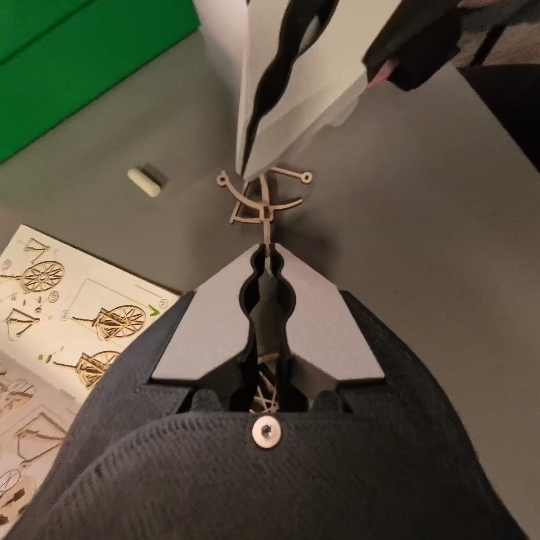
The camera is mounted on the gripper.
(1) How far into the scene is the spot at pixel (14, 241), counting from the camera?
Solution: 196 millimetres
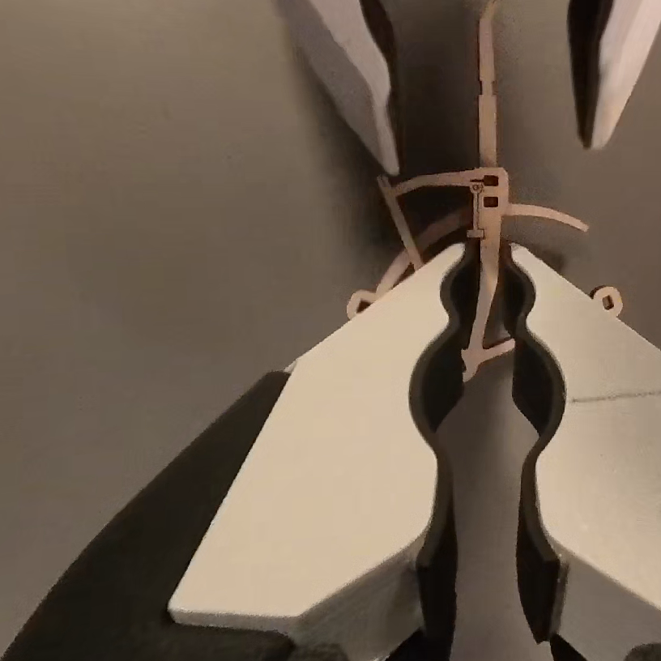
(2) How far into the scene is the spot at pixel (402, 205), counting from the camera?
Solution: 151 millimetres
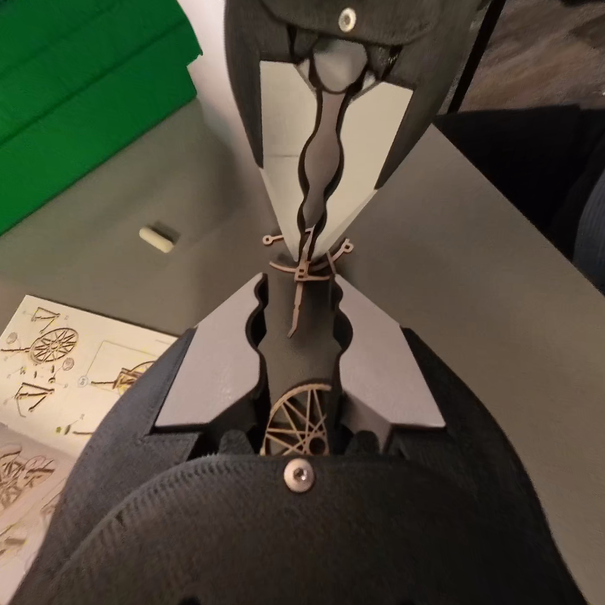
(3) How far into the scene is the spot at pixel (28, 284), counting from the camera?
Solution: 208 millimetres
